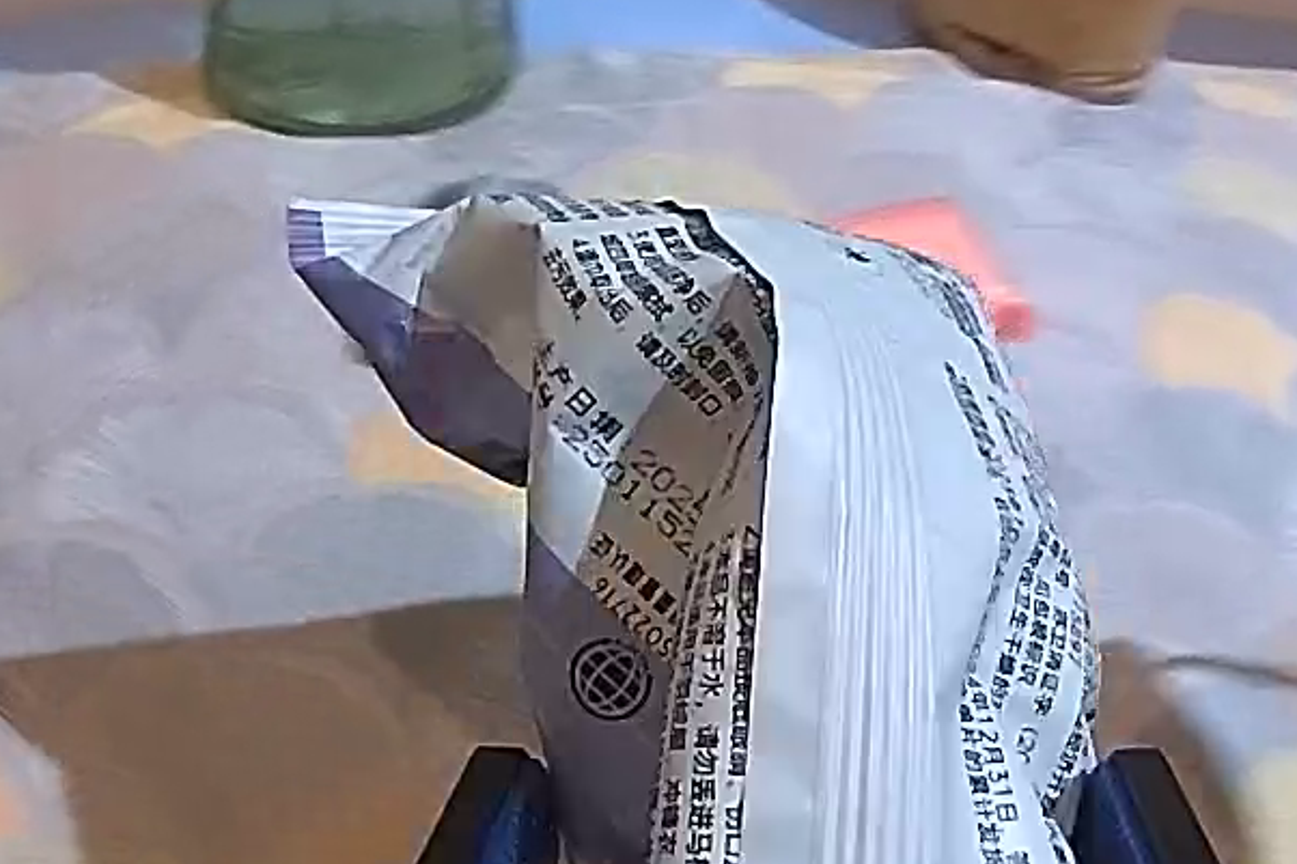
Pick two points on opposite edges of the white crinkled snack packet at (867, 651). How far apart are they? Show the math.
Physical size ≈ 5.0 cm
Opposite edges: (548, 766), (1079, 576)
Apparent size = √((1079 − 548)² + (766 − 576)²) = 564 px
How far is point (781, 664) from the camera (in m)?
0.099
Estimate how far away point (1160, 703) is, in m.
0.251
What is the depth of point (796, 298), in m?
0.114
